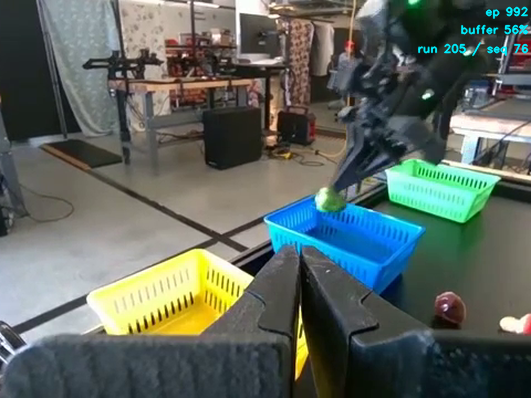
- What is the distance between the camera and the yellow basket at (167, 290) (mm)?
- 326 mm
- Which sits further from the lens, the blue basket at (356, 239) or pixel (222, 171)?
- Pixel (222, 171)
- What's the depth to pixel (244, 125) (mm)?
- 3788 mm
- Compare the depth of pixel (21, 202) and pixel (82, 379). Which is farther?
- Pixel (21, 202)
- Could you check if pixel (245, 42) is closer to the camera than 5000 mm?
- Yes
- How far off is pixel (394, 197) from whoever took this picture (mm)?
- 609 mm
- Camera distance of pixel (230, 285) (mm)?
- 320 mm
